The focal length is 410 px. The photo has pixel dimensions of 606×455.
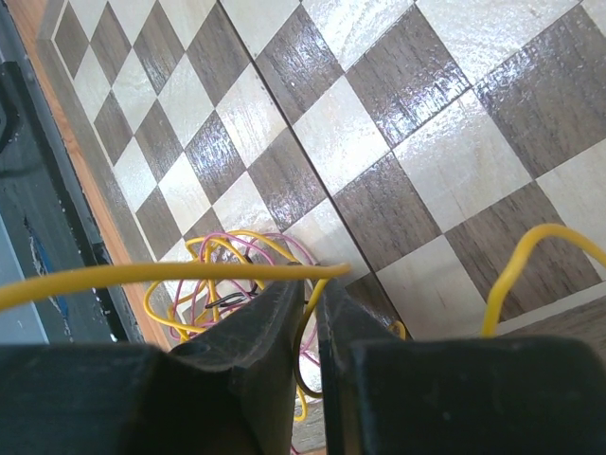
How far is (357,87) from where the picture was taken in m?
0.131

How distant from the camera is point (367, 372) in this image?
0.031 metres

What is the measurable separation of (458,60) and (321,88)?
47 millimetres

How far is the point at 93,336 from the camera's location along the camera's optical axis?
343mm

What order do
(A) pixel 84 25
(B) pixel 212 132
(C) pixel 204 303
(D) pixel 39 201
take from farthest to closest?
(D) pixel 39 201 > (A) pixel 84 25 > (C) pixel 204 303 > (B) pixel 212 132

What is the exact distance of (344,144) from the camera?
0.138 m

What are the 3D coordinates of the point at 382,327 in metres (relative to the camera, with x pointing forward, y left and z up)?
(0.087, -0.017, -0.022)

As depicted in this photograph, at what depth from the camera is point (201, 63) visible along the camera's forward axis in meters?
0.175

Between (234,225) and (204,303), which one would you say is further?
(204,303)

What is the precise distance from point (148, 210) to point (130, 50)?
0.081 metres

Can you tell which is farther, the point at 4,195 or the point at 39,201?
the point at 4,195

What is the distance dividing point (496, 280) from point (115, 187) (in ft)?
0.686

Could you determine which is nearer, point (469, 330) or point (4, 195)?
point (469, 330)

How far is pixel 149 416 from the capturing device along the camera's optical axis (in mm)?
37

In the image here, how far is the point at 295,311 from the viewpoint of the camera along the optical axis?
12.1 centimetres

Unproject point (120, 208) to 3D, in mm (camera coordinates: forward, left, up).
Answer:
(239, 104, 11)

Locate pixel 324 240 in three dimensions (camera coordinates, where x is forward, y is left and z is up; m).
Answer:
(0.150, -0.008, -0.005)

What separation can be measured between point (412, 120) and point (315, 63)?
42 millimetres

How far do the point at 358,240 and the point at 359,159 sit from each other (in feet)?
0.091

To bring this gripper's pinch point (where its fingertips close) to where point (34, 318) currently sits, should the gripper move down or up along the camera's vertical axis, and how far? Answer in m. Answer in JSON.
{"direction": "down", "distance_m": 0.072}

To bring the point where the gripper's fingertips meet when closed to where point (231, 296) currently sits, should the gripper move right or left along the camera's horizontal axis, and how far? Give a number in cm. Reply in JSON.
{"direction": "left", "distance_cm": 3.5}

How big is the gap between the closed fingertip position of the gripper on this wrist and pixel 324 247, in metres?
0.011

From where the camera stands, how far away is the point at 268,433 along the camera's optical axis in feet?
0.253

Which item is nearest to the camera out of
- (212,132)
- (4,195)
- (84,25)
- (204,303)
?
(212,132)

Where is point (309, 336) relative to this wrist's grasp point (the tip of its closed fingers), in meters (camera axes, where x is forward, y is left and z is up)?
(0.014, 0.001, -0.027)

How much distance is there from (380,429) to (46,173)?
39.3 centimetres

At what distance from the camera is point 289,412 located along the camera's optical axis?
111mm
